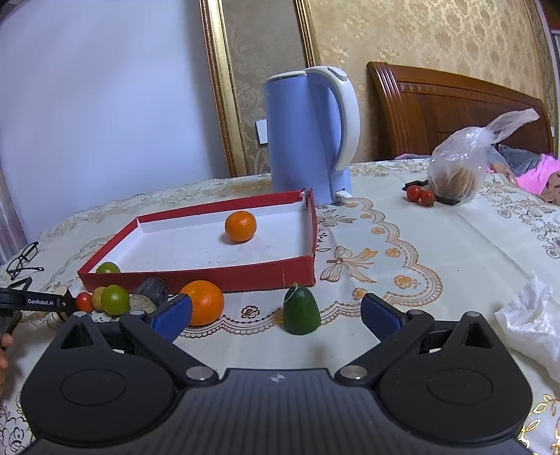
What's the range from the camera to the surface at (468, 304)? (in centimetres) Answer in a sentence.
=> Seen from the camera, the surface at (468, 304) lies at a depth of 18.5 centimetres.
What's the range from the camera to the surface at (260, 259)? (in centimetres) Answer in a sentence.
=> Seen from the camera, the surface at (260, 259) lies at a depth of 31.6 centimetres.
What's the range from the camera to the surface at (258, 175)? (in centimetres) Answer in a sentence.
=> Seen from the camera, the surface at (258, 175) lies at a depth of 69.5 centimetres.
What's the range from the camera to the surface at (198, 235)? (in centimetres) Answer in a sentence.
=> Seen from the camera, the surface at (198, 235) lies at a depth of 40.0 centimetres.
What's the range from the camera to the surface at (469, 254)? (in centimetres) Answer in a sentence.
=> Seen from the camera, the surface at (469, 254) lies at a depth of 24.5 centimetres.
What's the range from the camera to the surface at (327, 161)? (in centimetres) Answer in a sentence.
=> Seen from the camera, the surface at (327, 161) lies at a depth of 41.0 centimetres.
